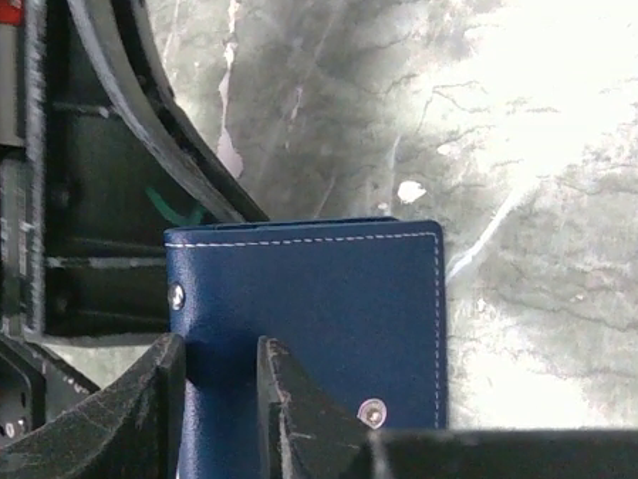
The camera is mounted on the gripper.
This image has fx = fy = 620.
Measured from the camera, point x=556, y=424 is 16.3 centimetres away.
The depth at point x=472, y=175 is 17.3 centimetres.
The real-world distance between point x=351, y=125 and point x=556, y=424 is approximately 10.3 centimetres.
The estimated distance from point x=125, y=101 to point x=54, y=428 is 8.4 centimetres.
The depth of point x=115, y=67 is 14.3 centimetres.
The z-distance from the camera to point x=161, y=179 is 15.9 centimetres.
